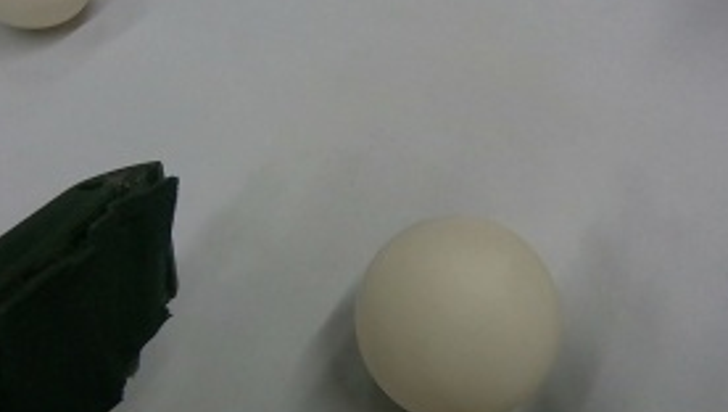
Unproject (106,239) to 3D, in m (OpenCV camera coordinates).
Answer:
(-0.032, 0.004, 0.074)

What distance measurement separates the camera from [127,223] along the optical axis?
3.09 inches

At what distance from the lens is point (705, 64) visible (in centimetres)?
17.5

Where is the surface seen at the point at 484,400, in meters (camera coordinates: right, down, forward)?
(0.021, 0.033, 0.099)

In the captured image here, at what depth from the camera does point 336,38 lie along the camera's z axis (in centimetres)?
18.9

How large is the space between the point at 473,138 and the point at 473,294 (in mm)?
75

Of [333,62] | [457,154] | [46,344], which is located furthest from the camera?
[333,62]

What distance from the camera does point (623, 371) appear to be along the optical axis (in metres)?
0.127

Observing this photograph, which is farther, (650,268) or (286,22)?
(286,22)

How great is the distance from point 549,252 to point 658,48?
0.089 meters

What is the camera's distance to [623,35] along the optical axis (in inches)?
7.24

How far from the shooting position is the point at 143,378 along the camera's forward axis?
131 millimetres

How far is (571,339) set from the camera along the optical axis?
0.131 meters

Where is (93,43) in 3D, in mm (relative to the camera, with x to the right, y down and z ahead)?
(-90, -54, 192)

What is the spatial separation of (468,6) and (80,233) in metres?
0.160

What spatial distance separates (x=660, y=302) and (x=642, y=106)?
0.064 metres

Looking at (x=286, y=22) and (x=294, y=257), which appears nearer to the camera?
(x=294, y=257)

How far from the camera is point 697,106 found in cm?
16.6

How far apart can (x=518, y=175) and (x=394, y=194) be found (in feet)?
0.114

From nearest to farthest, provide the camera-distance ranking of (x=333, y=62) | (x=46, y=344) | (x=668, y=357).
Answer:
(x=46, y=344) → (x=668, y=357) → (x=333, y=62)

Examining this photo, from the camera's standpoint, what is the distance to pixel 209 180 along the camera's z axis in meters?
0.160

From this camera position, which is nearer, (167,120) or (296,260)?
(296,260)

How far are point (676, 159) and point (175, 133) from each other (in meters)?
0.145
